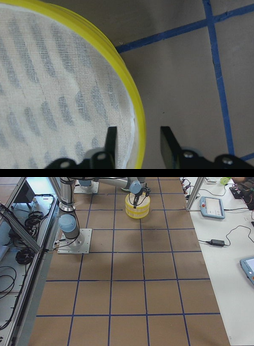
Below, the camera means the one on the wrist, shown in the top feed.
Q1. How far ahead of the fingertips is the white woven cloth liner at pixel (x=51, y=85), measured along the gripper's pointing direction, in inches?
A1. 0.6 in.

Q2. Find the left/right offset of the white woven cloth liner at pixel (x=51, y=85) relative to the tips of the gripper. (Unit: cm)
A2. 7.4 cm to the left.

